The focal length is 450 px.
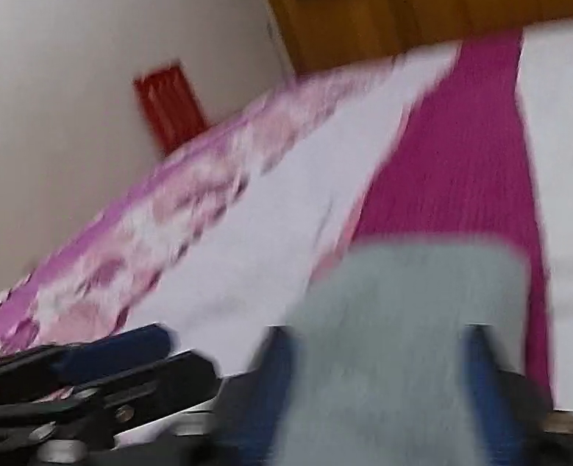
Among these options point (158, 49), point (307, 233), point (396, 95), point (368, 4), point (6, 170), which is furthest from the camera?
point (368, 4)

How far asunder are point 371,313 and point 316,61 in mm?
3295

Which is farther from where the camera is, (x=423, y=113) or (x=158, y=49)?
(x=158, y=49)

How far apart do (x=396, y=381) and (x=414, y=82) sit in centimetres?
82.0

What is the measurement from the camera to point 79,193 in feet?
6.006

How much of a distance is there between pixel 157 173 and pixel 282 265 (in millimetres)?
655

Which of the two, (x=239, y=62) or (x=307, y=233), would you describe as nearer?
(x=307, y=233)

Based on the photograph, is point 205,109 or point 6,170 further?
point 205,109

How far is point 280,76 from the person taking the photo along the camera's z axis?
3.276 meters

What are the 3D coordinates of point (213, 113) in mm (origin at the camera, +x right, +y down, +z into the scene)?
(-447, -697, 2599)

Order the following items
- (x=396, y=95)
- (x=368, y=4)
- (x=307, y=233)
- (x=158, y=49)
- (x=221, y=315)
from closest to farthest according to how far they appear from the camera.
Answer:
1. (x=221, y=315)
2. (x=307, y=233)
3. (x=396, y=95)
4. (x=158, y=49)
5. (x=368, y=4)

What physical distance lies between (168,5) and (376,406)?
8.678ft

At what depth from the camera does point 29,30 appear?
5.307ft

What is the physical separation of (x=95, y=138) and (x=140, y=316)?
1742 mm

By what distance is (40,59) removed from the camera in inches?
65.85

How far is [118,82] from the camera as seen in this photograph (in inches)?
80.04

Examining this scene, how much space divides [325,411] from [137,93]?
2.142 meters

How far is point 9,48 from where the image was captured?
5.055 ft

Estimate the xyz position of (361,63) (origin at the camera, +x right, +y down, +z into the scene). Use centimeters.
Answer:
(51.0, -122.2, 308.1)

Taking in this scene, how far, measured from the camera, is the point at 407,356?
0.212 meters

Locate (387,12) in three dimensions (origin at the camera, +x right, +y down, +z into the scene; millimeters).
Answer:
(638, -1509, 2788)

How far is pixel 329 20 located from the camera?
302.8 centimetres

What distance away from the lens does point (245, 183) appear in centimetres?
64.9
